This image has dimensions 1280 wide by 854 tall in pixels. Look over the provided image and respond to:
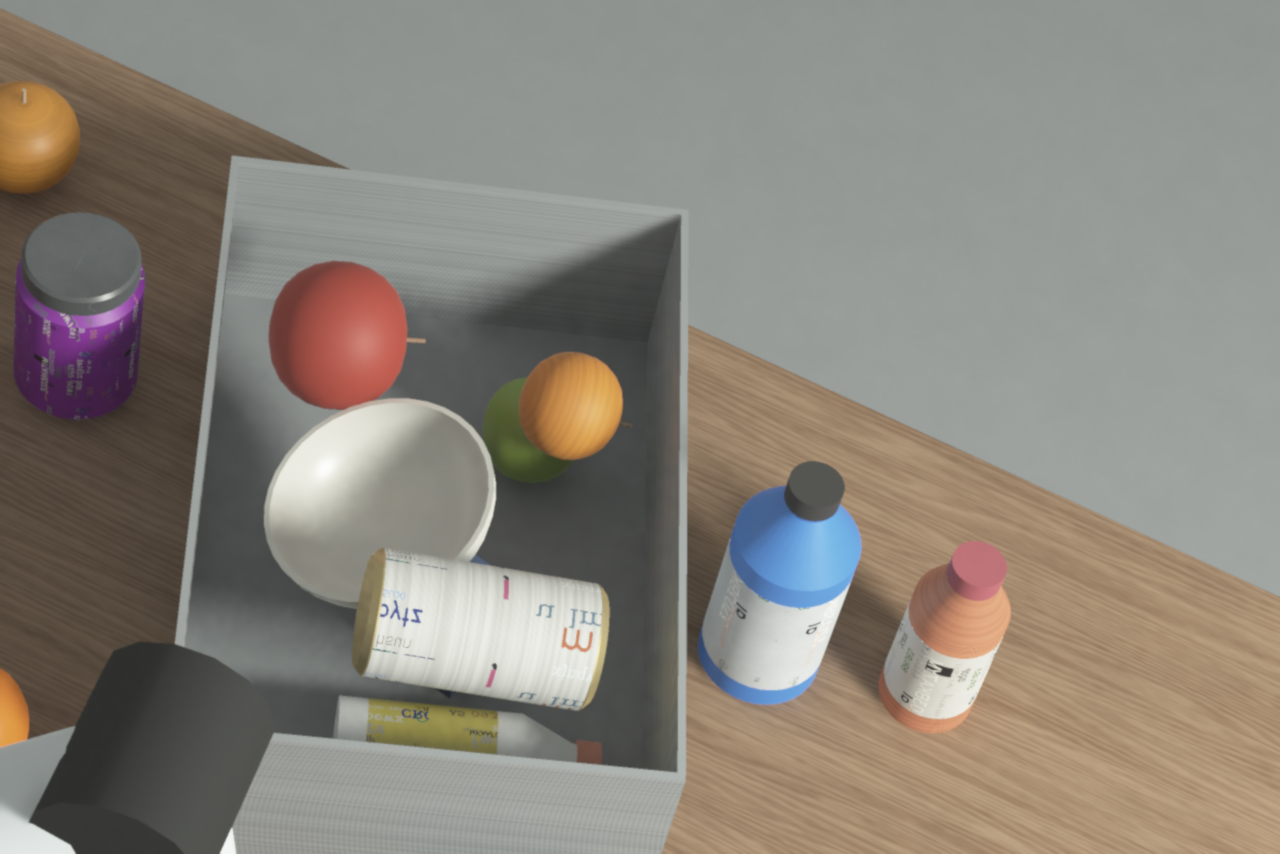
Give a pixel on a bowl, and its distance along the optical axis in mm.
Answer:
(378, 494), 1831 mm

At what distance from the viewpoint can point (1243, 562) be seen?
10.130ft

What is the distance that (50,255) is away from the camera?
1.84 m

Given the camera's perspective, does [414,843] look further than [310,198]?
No

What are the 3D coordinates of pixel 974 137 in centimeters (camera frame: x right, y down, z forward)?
(33.4, -28.9, 335.9)

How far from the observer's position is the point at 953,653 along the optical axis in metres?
1.81

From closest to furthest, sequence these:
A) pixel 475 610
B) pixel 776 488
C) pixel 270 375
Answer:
pixel 475 610 → pixel 776 488 → pixel 270 375

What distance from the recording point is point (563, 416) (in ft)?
6.01

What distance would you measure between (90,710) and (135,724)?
2.7 cm

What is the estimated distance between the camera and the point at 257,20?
3.30 meters

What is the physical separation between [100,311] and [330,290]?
0.13m

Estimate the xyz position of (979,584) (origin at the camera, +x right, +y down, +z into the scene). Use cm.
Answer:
(18.0, 8.3, 178.2)

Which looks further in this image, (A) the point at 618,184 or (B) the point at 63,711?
(A) the point at 618,184

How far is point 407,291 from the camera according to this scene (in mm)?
1972

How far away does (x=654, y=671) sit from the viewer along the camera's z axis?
1815mm

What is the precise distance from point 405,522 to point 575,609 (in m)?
0.15

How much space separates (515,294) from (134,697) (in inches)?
28.67

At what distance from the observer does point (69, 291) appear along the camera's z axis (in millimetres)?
1824
